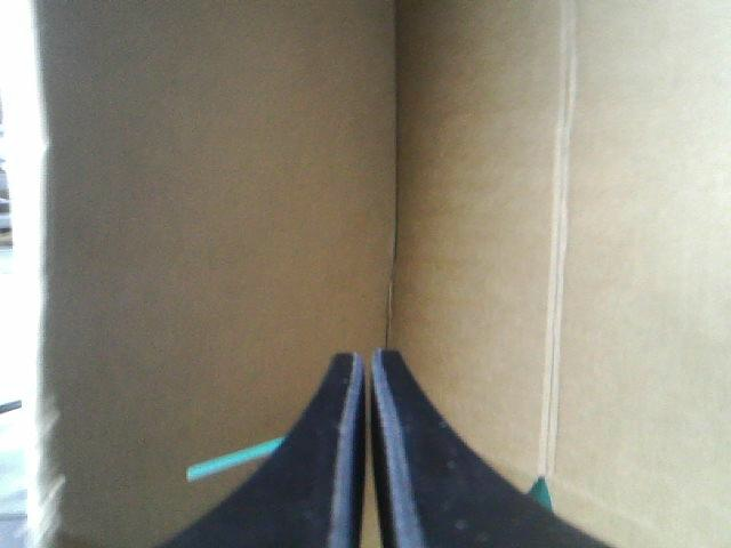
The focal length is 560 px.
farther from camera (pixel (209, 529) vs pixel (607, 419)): pixel (607, 419)
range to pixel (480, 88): 24.6 centimeters
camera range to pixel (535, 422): 23.3 centimeters
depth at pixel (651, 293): 19.8 centimeters
